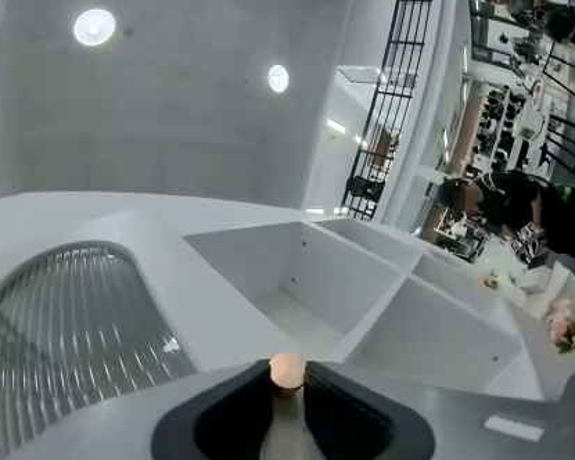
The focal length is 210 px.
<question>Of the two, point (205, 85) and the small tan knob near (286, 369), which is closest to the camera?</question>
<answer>It looks like the small tan knob near (286, 369) is nearer.</answer>
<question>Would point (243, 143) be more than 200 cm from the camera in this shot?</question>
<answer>Yes</answer>
